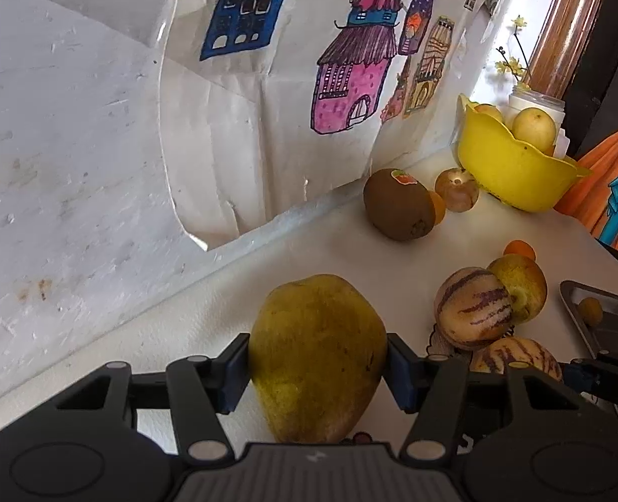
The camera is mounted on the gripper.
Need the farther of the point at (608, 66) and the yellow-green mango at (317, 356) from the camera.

The point at (608, 66)

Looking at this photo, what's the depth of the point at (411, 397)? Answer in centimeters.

10cm

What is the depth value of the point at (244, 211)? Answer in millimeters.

159mm

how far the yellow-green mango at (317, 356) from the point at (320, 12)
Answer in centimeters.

15cm

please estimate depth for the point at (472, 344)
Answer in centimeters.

19cm

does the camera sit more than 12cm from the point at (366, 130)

Yes

